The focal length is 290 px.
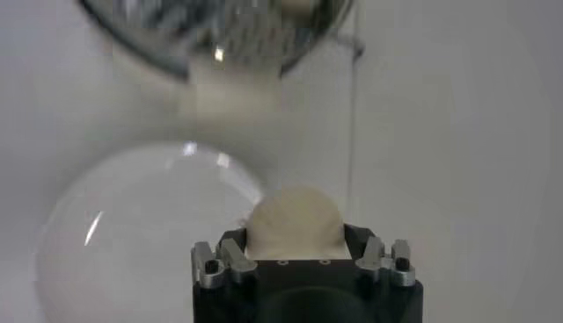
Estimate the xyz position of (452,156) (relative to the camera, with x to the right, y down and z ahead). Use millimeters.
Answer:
(395, -24, 673)

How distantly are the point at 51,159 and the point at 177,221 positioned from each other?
17.5 centimetres

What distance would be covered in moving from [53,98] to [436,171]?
708 millimetres

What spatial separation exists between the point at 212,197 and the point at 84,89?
0.22 m

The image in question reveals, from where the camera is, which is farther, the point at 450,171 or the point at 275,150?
the point at 450,171

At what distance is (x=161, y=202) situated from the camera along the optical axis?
0.41m

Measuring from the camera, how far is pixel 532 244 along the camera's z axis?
781mm

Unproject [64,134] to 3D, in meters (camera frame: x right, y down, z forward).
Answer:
(-0.282, -0.041, 0.369)

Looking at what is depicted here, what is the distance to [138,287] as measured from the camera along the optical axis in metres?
0.40

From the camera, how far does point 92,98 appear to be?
0.38 meters

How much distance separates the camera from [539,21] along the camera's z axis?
85.2 centimetres

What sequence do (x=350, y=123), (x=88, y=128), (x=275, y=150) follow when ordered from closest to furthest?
(x=88, y=128), (x=275, y=150), (x=350, y=123)

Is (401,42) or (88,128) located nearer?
(88,128)

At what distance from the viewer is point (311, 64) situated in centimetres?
53.0

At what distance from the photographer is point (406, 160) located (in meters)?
0.62

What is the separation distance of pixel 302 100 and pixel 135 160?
0.947 feet

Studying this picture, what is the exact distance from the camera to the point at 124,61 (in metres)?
0.40

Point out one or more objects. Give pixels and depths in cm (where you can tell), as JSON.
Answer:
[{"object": "plate", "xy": [133, 228], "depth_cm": 39.4}, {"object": "steamer", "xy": [212, 36]}]
